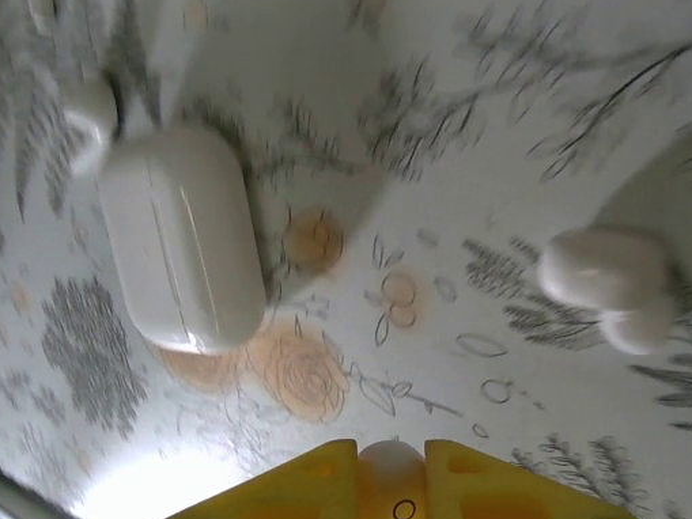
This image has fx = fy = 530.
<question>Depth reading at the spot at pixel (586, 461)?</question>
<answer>0.111 m.</answer>
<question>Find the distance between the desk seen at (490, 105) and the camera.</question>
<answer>0.105 m.</answer>
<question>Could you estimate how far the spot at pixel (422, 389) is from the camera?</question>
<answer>0.129 m.</answer>
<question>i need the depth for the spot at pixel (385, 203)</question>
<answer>0.123 m.</answer>
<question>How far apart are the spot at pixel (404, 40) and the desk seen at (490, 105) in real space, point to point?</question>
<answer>0.024 m.</answer>
